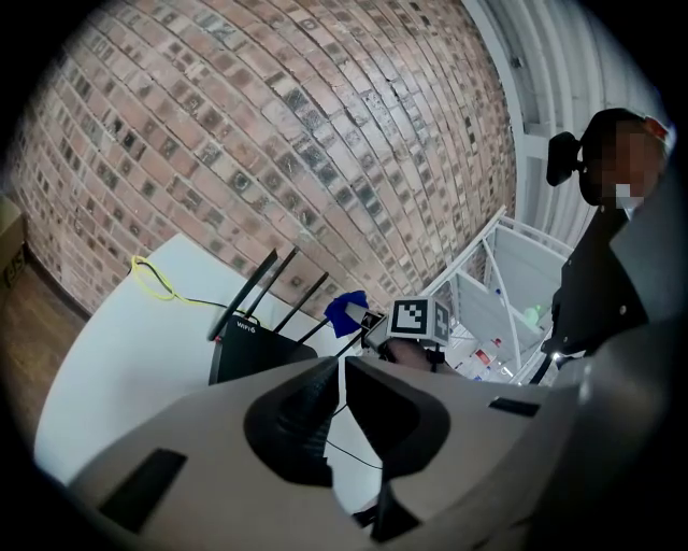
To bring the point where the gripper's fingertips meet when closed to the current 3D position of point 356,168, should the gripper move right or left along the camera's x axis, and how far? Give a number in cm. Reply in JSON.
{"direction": "right", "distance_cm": 2.9}

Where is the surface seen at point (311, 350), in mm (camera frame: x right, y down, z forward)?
(-87, 207, 407)

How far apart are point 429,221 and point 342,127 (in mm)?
497

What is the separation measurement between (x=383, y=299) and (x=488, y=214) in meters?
0.883

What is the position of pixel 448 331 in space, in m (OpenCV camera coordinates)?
(0.163, 0.091, 0.218)

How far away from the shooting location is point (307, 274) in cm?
55.1

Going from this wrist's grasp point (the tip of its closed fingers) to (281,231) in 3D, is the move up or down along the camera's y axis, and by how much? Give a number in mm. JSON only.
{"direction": "up", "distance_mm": 173}

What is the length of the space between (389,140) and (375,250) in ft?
1.243

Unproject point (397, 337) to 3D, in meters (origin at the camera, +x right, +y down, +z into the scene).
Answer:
(0.076, 0.092, 0.216)

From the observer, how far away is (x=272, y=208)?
15.88 inches

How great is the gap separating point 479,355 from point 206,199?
4.243 ft

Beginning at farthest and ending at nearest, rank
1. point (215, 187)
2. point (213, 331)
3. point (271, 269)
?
1. point (271, 269)
2. point (215, 187)
3. point (213, 331)

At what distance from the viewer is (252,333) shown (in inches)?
11.34

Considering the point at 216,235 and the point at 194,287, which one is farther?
the point at 216,235

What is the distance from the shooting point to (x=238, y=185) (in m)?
0.340

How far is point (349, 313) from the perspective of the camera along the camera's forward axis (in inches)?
12.48

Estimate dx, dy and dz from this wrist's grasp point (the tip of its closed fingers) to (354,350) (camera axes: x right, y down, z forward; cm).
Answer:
(5.0, 37.6, 74.0)

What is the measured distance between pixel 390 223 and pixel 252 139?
0.500 meters

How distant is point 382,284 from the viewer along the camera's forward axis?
0.719m

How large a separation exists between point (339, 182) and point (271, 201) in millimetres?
197

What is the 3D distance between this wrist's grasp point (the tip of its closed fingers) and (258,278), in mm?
174

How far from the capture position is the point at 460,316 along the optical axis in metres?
1.241

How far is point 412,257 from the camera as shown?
2.314ft

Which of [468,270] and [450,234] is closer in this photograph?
[450,234]

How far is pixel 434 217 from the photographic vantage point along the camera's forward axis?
636 mm

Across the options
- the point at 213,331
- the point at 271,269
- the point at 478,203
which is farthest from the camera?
the point at 478,203

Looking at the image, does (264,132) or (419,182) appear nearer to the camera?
(264,132)
